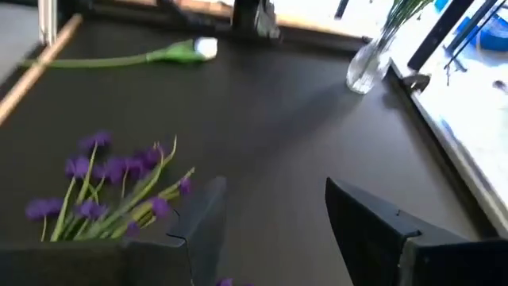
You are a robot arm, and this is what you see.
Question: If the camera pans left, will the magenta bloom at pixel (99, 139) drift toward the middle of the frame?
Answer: yes

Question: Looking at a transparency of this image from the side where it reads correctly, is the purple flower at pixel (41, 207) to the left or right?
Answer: left

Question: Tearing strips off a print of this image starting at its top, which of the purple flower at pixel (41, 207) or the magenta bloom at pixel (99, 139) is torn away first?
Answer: the magenta bloom

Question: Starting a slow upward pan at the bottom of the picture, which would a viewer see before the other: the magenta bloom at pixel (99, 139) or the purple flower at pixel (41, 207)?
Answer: the purple flower

